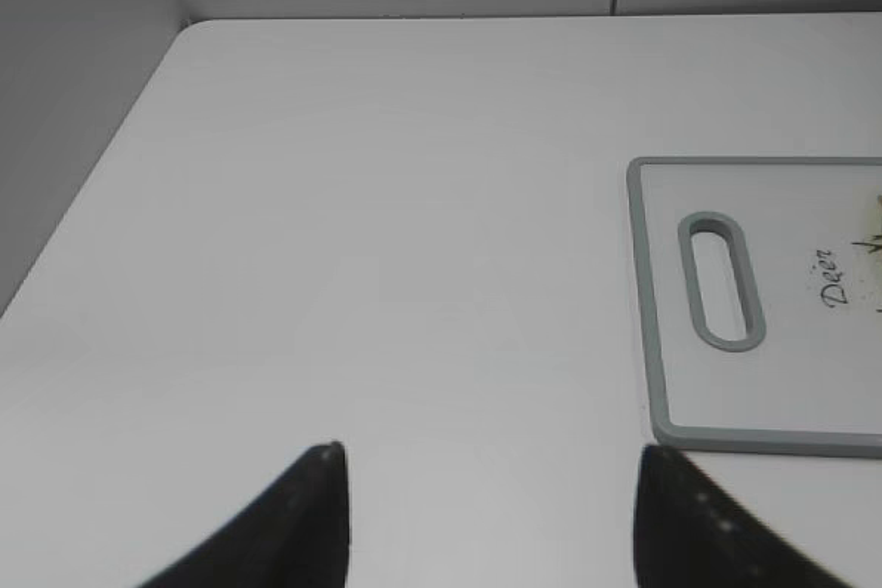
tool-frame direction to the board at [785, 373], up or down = down
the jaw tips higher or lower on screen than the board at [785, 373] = lower
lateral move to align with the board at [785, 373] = 6.3 in to the right
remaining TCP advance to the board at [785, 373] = 9.9 in
